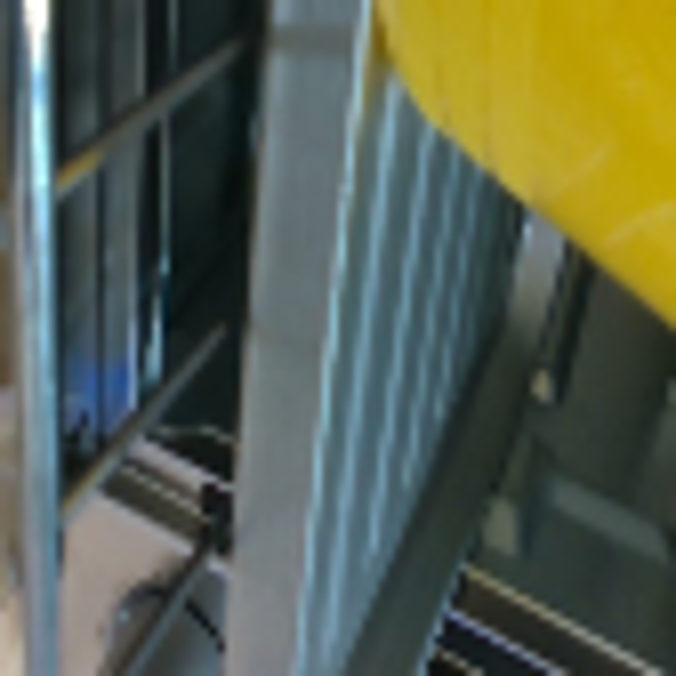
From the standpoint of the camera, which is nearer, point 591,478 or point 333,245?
point 333,245

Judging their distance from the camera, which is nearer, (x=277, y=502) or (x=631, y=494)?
(x=277, y=502)

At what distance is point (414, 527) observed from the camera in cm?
23.3

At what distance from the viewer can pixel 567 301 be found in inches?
12.08

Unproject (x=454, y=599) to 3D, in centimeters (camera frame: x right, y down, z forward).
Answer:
(2.9, 4.8, 24.5)

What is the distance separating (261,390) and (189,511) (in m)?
0.15

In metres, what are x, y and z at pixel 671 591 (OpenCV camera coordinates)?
(0.084, 0.048, 0.253)

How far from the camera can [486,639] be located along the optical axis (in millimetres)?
245

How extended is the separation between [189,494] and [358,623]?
0.214 ft

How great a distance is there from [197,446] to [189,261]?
42mm

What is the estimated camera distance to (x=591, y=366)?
0.30m

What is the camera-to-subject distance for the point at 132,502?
0.833 feet

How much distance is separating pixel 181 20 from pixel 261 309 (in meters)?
0.15

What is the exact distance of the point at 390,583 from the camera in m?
0.22

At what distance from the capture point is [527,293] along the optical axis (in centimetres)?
29.5

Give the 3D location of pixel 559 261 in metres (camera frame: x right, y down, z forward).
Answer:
(0.065, -0.017, 0.294)

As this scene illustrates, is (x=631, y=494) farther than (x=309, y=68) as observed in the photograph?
Yes

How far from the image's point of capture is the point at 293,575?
118mm

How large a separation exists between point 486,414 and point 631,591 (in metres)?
0.05

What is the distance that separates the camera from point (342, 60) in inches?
3.75

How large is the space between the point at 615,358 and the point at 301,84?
225 mm
